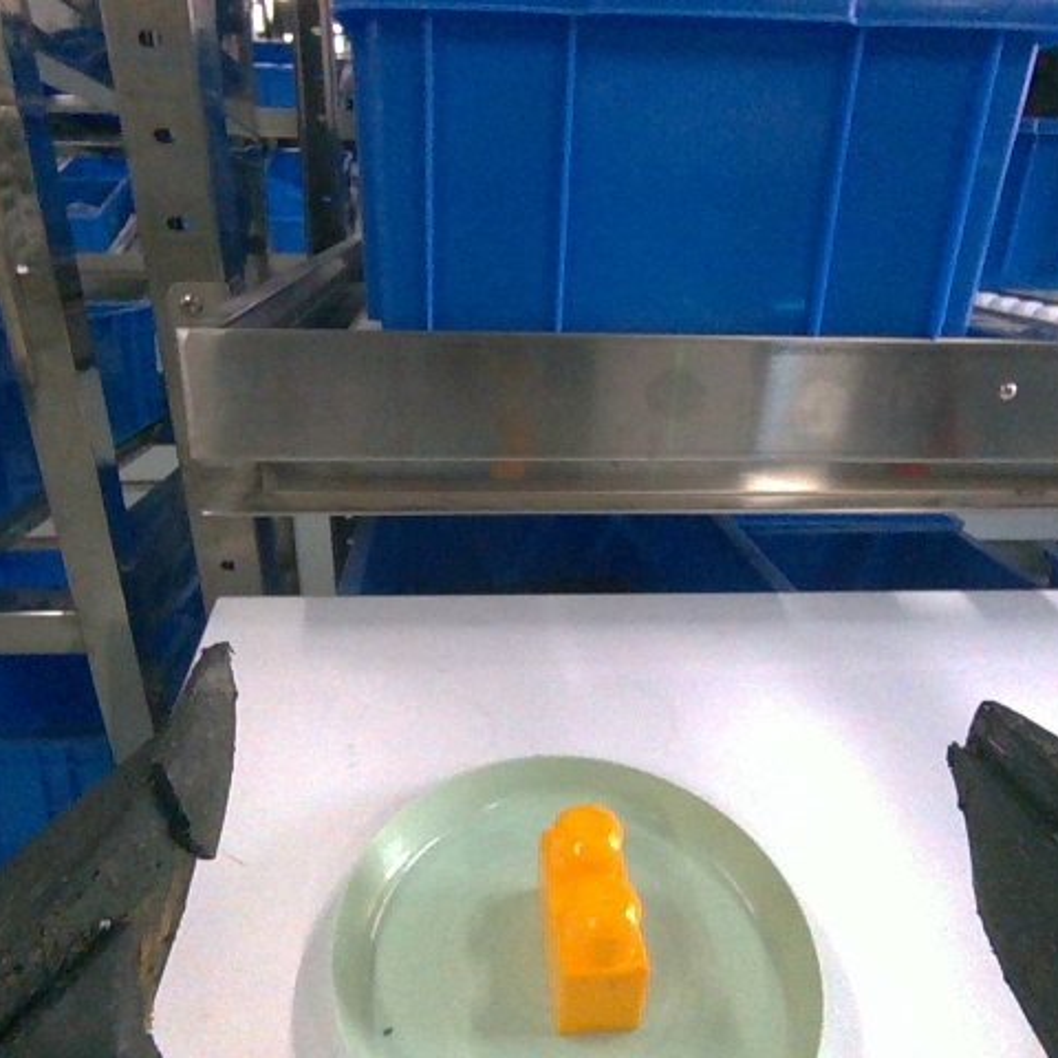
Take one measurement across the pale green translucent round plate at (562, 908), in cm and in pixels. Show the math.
Physical size ≈ 18.3 cm
Edge pixels: (338, 908), (799, 908)
Size in the image = 799 - 338 = 461 px
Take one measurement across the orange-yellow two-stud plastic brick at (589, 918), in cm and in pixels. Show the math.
Physical size ≈ 3.3 cm
Edge pixels: (546, 925), (640, 912)
Size in the image = √((640 - 546)² + (925 - 912)²) = 95 px
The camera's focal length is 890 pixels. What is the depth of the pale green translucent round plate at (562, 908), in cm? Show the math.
Distance = focal length · physical size / size in the image = 890 · 18.3 / 461 = 35.3 cm
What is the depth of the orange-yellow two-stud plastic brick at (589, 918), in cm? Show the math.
Distance = focal length · physical size / size in the image = 890 · 3.3 / 95 = 30.9 cm
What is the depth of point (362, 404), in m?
0.458
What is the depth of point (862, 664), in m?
0.512
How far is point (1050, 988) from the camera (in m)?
0.090
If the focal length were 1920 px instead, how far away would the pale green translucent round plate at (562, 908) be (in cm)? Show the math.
Distance = focal length · physical size / size in the image = 1920 · 18.3 / 461 = 76.2 cm
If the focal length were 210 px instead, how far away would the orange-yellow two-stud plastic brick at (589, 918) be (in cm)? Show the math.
Distance = focal length · physical size / size in the image = 210 · 3.3 / 95 = 7.3 cm
